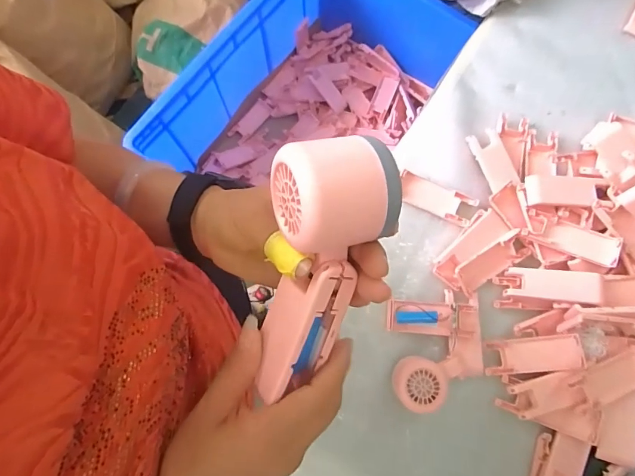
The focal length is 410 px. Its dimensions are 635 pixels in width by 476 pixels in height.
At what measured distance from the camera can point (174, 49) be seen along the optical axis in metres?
1.180

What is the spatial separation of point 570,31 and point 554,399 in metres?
0.504

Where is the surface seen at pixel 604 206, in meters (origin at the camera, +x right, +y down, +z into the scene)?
(0.347, -0.039, 0.493)

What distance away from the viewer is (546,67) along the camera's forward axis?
1.890ft

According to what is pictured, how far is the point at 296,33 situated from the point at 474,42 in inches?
15.15

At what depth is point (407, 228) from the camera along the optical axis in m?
0.529

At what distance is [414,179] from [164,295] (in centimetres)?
37.2

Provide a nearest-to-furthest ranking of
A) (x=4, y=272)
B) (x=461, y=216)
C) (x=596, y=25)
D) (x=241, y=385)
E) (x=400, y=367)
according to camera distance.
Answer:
(x=4, y=272) < (x=241, y=385) < (x=400, y=367) < (x=461, y=216) < (x=596, y=25)

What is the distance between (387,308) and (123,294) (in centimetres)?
33.0

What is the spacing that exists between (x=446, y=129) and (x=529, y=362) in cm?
31.6

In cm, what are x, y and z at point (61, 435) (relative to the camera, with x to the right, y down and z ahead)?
(-12.7, 9.8, 20.2)

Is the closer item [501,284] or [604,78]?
[501,284]

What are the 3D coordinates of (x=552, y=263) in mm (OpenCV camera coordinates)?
(288, 32, 498)

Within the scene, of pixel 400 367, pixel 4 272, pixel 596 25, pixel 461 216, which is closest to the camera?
pixel 4 272

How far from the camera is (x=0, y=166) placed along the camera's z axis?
0.205 m

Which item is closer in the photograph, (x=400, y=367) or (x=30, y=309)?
(x=30, y=309)

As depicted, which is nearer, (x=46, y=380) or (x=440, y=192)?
(x=46, y=380)

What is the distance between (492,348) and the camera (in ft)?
1.606

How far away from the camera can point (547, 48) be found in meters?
0.584

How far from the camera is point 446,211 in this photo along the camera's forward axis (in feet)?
1.736

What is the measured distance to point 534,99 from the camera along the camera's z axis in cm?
56.5

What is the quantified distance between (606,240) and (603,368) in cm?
14.8

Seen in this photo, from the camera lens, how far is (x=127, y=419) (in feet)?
0.780
